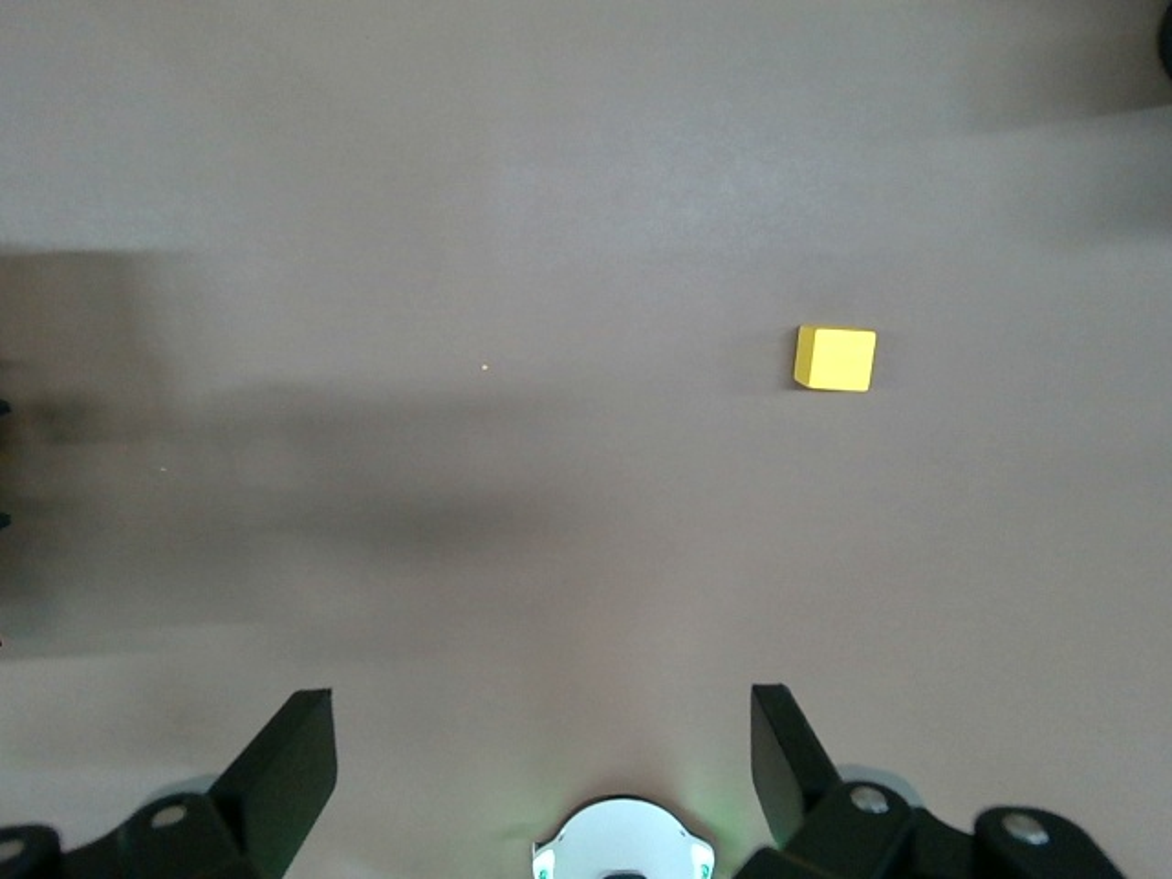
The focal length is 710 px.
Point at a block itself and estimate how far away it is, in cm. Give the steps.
Position in the image: (835, 356)
Endpoints: (797, 355), (872, 361)
Size in the image = √((872 − 797)² + (361 − 355)²) = 75 px
True size ≈ 6.0 cm
Depth = focal length × true size / size in the image = 710 × 6.0 / 75 = 56.8 cm
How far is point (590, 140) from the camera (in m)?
0.580
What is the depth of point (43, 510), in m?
0.662
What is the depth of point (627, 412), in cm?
63.3
